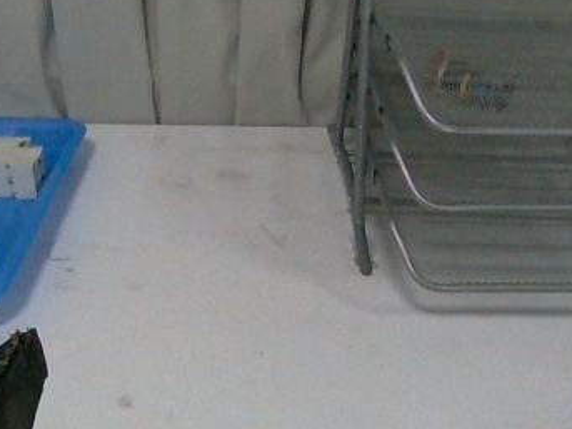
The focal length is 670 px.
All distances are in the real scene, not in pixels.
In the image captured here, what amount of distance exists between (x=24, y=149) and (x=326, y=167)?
11.88 inches

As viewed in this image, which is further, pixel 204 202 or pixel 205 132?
pixel 205 132

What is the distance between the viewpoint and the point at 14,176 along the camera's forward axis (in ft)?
1.929

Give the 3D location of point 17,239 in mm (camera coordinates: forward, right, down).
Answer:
(514, -213, 20)

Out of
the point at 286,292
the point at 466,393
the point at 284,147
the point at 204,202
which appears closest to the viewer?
the point at 466,393

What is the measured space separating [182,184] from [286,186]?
10.2 cm

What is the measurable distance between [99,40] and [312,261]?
327 mm

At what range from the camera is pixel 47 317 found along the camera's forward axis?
476 millimetres

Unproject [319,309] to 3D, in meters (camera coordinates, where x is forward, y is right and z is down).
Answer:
(0.502, 0.024, 0.071)

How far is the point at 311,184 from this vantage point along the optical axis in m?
0.669

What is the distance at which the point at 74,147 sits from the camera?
25.54 inches

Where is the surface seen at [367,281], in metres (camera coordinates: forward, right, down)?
(0.534, 0.064, 0.052)

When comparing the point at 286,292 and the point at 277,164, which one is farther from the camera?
the point at 277,164

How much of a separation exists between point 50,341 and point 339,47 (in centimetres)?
41.6

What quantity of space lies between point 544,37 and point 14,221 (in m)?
0.551

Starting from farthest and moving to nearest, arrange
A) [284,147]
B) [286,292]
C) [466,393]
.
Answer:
1. [284,147]
2. [286,292]
3. [466,393]

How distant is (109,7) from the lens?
65.1 centimetres

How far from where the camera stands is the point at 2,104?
707mm

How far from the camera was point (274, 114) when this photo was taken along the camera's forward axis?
2.384ft

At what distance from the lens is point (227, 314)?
49.1cm

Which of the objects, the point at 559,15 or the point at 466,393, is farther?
the point at 559,15

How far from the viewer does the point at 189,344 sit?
46.2 cm
